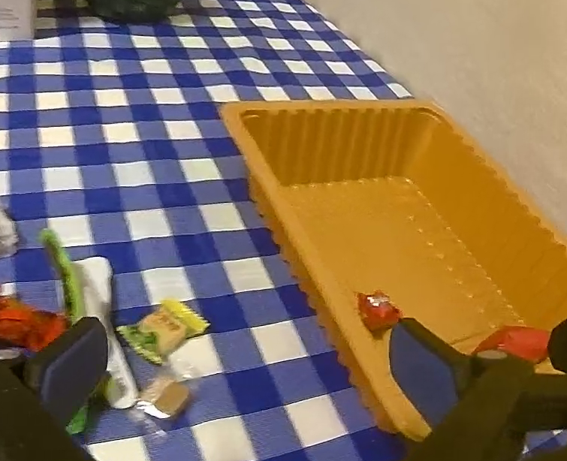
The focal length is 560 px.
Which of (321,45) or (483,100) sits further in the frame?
(321,45)

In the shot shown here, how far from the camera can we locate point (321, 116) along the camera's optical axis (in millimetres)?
434

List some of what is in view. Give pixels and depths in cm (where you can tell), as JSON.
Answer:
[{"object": "red packet", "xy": [516, 340]}, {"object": "small red candy", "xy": [380, 308], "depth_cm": 35.4}, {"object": "yellow-green candy", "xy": [162, 328], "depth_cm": 31.4}, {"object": "small brown candy", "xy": [168, 397], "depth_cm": 28.2}, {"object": "orange tray", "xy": [423, 135], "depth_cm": 48.8}, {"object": "green-and-white wrapper", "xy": [91, 293], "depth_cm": 30.7}]

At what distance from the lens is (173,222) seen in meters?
0.395

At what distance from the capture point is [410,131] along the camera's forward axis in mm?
486

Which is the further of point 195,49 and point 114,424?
point 195,49

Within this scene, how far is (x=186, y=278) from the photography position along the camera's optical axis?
0.361m

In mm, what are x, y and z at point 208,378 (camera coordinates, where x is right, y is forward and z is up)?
(-42, 310, -85)

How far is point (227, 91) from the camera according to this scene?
544 mm

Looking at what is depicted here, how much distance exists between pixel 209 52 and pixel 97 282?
0.356 metres

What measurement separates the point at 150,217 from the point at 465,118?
0.362 m

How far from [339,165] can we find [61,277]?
0.254 m

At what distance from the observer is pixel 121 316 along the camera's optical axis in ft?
1.069

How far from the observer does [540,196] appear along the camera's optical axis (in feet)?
1.657

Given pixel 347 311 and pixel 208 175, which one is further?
pixel 208 175

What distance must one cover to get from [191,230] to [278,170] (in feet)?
0.301

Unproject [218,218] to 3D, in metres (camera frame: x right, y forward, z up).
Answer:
(-0.047, 0.411, 0.009)

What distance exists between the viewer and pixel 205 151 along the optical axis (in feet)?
1.529
